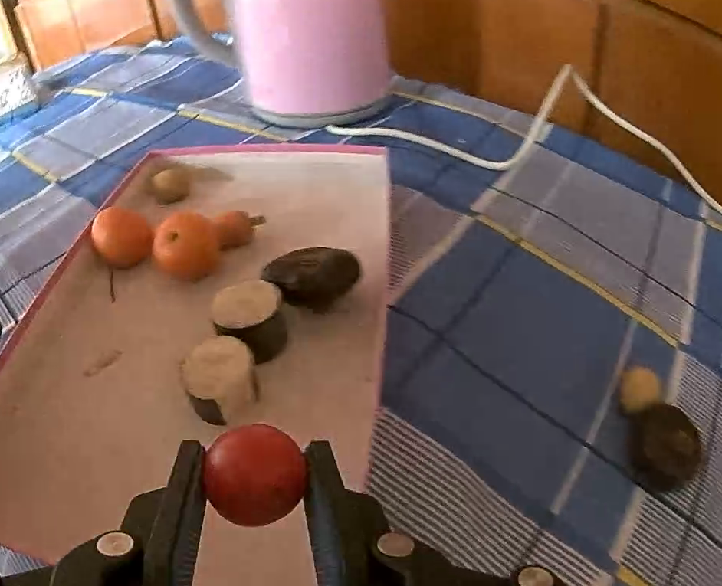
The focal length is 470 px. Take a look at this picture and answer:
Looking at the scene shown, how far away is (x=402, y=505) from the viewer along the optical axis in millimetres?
180

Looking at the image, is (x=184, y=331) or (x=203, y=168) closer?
(x=184, y=331)

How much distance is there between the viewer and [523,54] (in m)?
0.428

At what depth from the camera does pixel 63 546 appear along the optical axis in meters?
0.148

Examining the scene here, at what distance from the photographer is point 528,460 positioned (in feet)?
0.653

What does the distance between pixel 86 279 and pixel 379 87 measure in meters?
0.303

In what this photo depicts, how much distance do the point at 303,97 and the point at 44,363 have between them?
0.303 metres

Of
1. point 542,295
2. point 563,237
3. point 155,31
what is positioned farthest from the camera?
point 155,31

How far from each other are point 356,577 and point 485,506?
13.0 cm

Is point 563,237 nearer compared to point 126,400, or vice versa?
point 126,400

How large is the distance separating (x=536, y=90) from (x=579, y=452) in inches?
15.06

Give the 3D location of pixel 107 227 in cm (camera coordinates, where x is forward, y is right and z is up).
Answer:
(25.2, -15.0, 4.2)

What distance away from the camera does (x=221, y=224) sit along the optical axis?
27.5 cm

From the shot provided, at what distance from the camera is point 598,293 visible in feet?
0.909

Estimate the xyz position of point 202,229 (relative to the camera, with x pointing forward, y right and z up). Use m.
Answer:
(0.249, -0.087, 0.036)

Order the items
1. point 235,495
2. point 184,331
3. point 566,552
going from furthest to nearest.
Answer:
point 184,331, point 566,552, point 235,495

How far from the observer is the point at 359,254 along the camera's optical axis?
0.280 metres

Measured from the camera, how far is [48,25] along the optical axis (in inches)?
37.12

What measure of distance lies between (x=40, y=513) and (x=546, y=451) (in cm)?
23.6

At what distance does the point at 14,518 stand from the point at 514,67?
554mm

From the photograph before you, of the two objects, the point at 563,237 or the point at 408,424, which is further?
the point at 563,237

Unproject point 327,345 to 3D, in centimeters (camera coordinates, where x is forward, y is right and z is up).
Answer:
(23.2, -1.6, -2.6)

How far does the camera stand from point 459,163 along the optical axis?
368 millimetres
